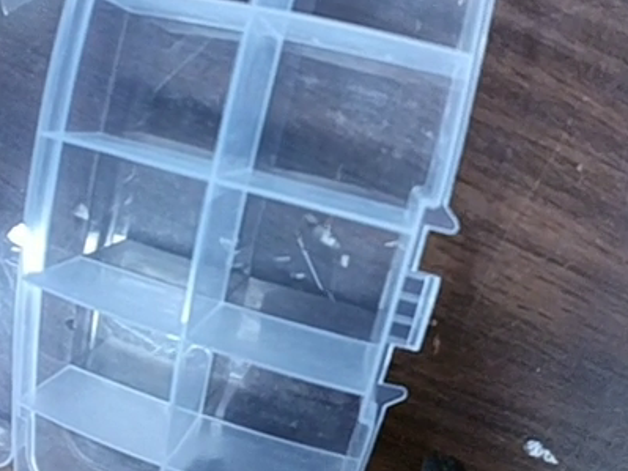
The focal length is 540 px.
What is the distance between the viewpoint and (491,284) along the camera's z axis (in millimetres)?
92

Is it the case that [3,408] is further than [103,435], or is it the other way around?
[3,408]

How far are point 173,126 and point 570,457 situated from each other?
10.2 cm

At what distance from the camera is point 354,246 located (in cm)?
9.4

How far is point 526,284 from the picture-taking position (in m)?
0.091

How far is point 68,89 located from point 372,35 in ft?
0.191

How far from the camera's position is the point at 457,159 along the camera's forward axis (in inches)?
3.46

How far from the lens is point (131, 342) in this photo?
102mm

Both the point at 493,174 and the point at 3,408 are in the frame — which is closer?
the point at 493,174

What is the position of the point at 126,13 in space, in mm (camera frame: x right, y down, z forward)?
(-36, -42, 91)

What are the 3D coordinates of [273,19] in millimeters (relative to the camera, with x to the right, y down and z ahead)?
(-7, -35, 83)

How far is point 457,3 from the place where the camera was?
0.277 feet

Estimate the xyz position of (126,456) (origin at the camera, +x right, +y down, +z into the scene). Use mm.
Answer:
(-41, 50, 108)

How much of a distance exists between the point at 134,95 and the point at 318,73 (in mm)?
35

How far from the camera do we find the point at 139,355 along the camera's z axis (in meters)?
0.102

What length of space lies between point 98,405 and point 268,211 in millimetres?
51

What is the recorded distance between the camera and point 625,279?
3.49 inches

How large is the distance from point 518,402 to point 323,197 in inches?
2.14

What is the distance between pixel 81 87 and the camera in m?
0.095

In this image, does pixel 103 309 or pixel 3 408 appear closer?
pixel 103 309

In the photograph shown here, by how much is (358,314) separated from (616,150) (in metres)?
0.056
